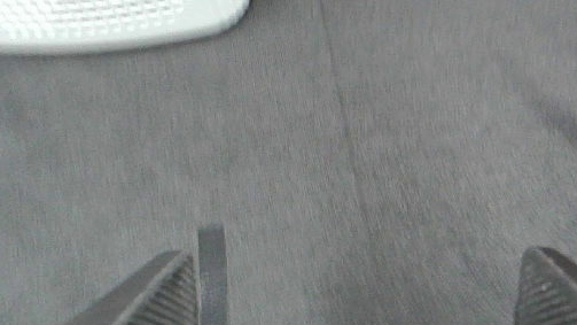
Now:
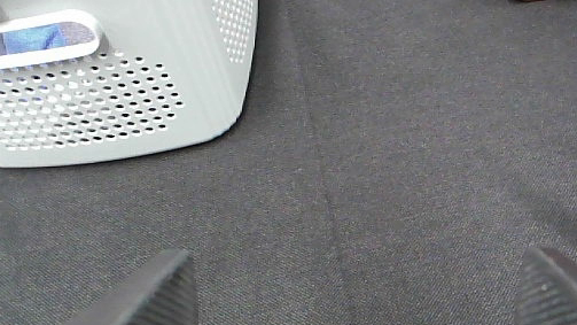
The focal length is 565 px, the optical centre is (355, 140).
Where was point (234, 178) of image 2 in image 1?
[243, 70]
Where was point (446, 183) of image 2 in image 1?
[460, 85]
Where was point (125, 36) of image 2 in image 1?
out of view
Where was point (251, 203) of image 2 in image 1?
[262, 97]
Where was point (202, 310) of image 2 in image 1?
[217, 200]
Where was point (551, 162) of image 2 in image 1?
[566, 68]
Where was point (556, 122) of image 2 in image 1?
[575, 25]
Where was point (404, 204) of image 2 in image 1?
[416, 105]
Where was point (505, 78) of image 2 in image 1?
out of view
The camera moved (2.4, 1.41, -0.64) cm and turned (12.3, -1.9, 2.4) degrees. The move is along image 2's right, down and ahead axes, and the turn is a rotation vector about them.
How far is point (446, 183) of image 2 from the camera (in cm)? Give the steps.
In image 1: (460, 85)
Lens distortion: small
Corrected for the turn = (460, 85) rotated by (-12.3, 1.9, -2.4) degrees = (480, 202)
Parallax in x = 480 - 446 = 34 px
Pixels from centre = 480 - 355 = 125 px
Depth = (focal length × move right - pixels from centre × move ahead) / parallax = (565 × 2.4 - 125 × (-0.64)) / 34 = (1356 - (-80)) / 34 = 1436 / 34 = 42.2 cm
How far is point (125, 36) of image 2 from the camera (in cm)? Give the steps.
In image 1: out of view, so can't triangulate
Estimated depth ≈ 38.4 cm
